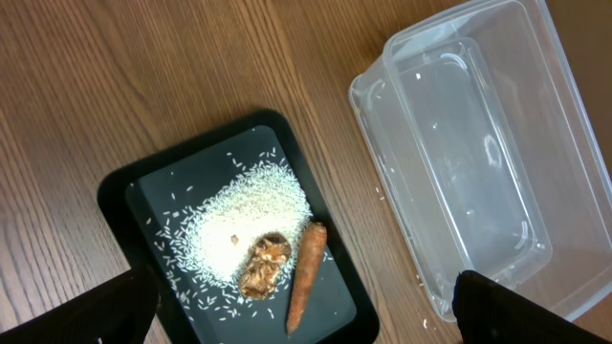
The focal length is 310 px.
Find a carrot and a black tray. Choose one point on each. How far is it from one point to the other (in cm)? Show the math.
Carrot: pixel (313, 242), depth ≈ 32.5 cm
Black tray: pixel (143, 189), depth ≈ 31.2 cm
Offset across the image ≈ 18.0 cm
Depth offset = 32.5 − 31.2 = 1.3 cm
Straight-line distance = √(offset across the image² + depth offset²) = √(18.0² + 1.3²) = 18.0 cm
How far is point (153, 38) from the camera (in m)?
0.318
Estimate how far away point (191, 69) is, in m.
0.326
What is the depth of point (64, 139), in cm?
29.7
